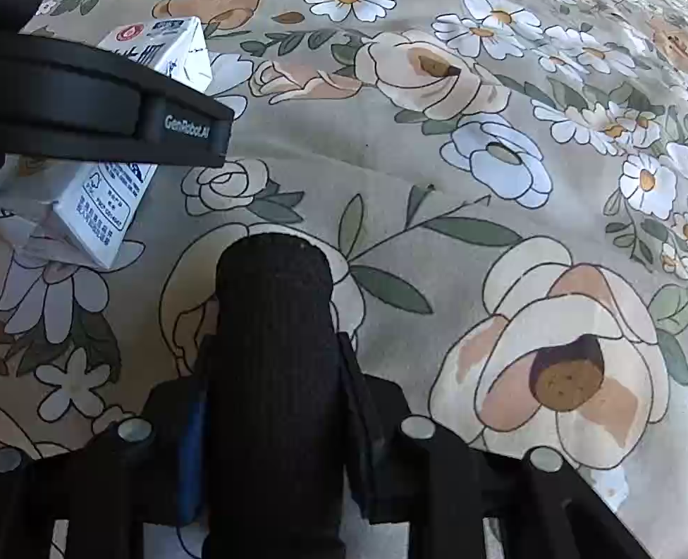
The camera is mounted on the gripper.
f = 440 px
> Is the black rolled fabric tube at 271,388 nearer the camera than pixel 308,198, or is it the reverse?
The black rolled fabric tube at 271,388
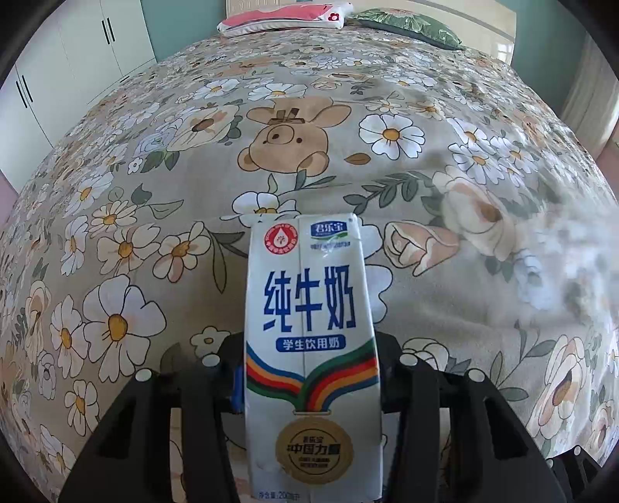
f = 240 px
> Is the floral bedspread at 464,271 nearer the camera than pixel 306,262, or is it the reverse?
Pixel 306,262
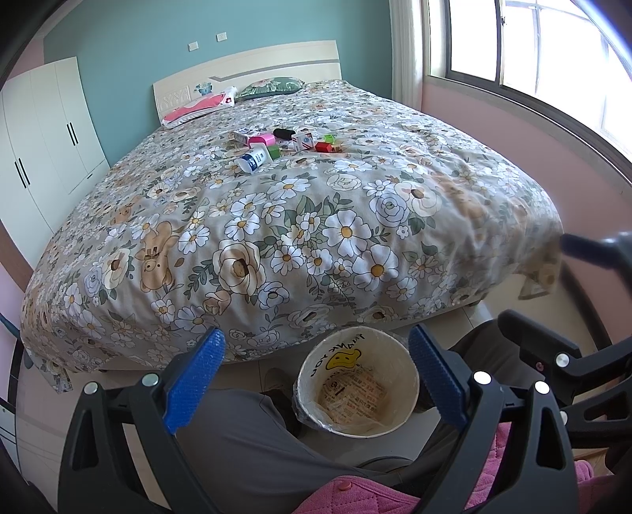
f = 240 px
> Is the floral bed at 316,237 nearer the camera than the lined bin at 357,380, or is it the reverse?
The floral bed
